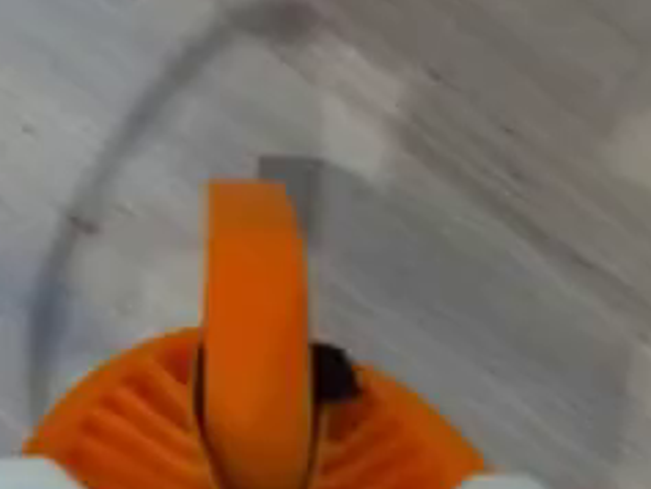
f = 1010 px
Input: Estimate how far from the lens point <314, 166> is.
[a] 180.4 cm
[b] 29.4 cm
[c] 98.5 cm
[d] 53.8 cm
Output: b
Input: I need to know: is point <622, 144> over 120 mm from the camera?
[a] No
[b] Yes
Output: b
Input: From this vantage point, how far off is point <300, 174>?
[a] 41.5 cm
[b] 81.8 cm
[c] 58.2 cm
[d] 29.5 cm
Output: d
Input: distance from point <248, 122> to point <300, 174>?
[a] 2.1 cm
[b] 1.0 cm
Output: a
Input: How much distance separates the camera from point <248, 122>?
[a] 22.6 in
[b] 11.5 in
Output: b
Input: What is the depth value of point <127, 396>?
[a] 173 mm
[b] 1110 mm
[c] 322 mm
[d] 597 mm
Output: a
